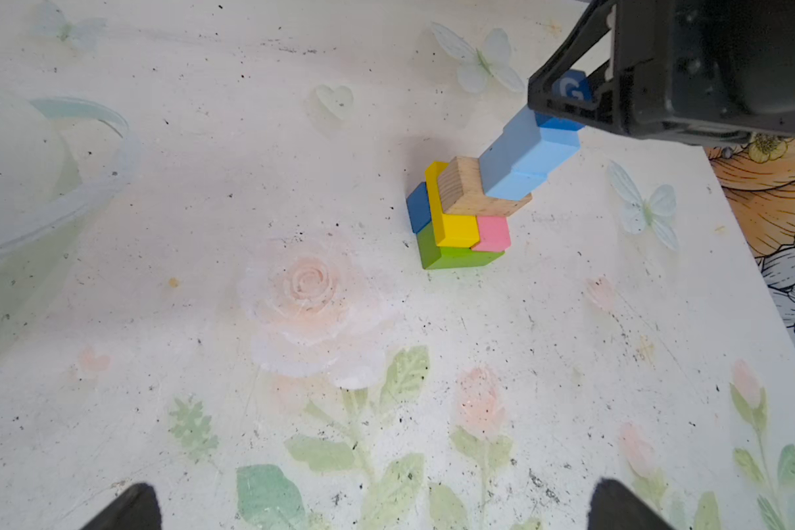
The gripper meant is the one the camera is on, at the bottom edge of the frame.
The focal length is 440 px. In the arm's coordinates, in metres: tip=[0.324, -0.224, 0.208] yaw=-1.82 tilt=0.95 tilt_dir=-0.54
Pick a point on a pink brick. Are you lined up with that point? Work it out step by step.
Pink brick: at (496, 240)
Going straight down, the gripper lands at: (249, 489)
Error right in the picture ≈ 0.159 m
Error up in the picture ≈ 0.157 m
Picture right, in the arm's axes = (cos(yaw), sin(yaw)) = (cos(-1.82), sin(-1.82)) = (-0.247, -0.969)
Picture up, in the arm's axes = (-sin(yaw), cos(yaw)) = (0.969, -0.247)
Move = error right × picture right + error up × picture up = 0.159 × (-0.247, -0.969) + 0.157 × (0.969, -0.247) = (0.113, -0.193) m
New position = tip + move = (0.324, -0.224) + (0.113, -0.193) = (0.437, -0.417) m
Length of the move = √(0.113² + (-0.193)²) = 0.224 m
Lined up (within 0.02 m)? 0.224 ≥ 0.02, so no
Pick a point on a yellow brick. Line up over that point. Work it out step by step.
Yellow brick: at (456, 232)
Going straight down, the gripper lands at: (249, 489)
Error right in the picture ≈ 0.123 m
Error up in the picture ≈ 0.157 m
Picture right, in the arm's axes = (cos(yaw), sin(yaw)) = (cos(-1.82), sin(-1.82)) = (-0.247, -0.969)
Picture up, in the arm's axes = (-sin(yaw), cos(yaw)) = (0.969, -0.247)
Move = error right × picture right + error up × picture up = 0.123 × (-0.247, -0.969) + 0.157 × (0.969, -0.247) = (0.122, -0.158) m
New position = tip + move = (0.324, -0.224) + (0.122, -0.158) = (0.446, -0.382) m
Length of the move = √(0.122² + (-0.158)²) = 0.200 m
Lined up before moving (within 0.02 m)? 0.200 ≥ 0.02, so no
